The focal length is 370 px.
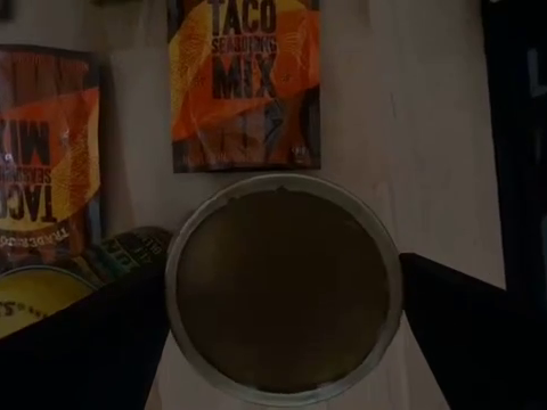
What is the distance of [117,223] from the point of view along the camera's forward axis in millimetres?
198

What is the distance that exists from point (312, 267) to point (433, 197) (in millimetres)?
131

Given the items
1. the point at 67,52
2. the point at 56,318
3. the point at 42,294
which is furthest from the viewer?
the point at 67,52

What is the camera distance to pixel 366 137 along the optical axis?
0.655 feet

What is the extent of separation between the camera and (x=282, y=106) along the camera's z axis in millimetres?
183

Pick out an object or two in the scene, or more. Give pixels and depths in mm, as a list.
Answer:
- tan-lidded jar (280, 289): 97 mm

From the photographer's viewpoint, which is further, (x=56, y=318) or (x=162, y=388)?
(x=162, y=388)

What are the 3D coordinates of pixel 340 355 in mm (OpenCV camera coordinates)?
(17, 39, 97)

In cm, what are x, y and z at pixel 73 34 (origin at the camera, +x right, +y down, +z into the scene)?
(-10.7, -9.2, 19.2)

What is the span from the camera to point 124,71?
0.194 meters

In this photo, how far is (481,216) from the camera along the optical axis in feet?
0.670

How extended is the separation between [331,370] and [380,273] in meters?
0.028

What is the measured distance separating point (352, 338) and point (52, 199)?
16.7 centimetres

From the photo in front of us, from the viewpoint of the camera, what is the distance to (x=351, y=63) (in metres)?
0.197

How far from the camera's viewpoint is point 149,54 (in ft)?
0.635

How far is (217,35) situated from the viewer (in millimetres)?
182

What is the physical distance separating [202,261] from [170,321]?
0.018 metres

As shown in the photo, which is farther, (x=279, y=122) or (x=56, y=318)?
(x=279, y=122)
